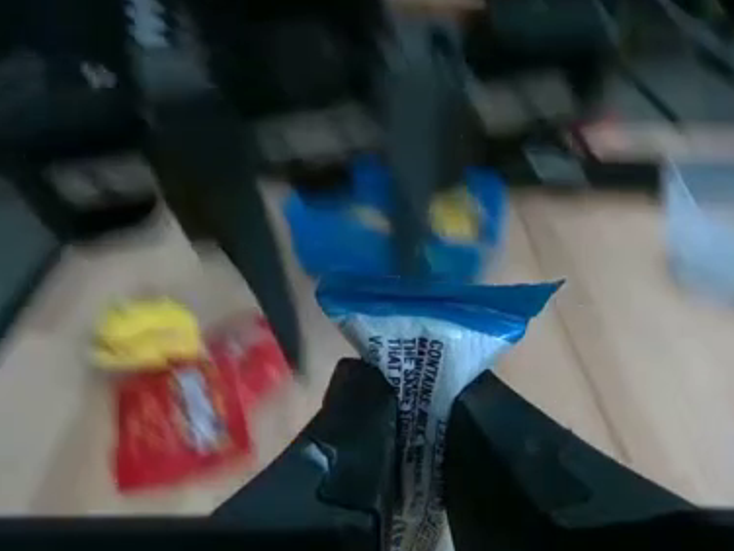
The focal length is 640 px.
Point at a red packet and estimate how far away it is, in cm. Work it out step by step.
Location: (184, 436)
Edge pixels: (118, 436), (242, 408)
Span in the image = sqrt((242 - 118)^2 + (436 - 408)^2) = 127 px
True span ≈ 6.8 cm
Distance = focal length * true span / span in the image = 640 * 6.8 / 127 = 34.3 cm
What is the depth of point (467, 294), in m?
0.10
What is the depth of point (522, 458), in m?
0.07
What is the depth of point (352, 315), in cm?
9.7
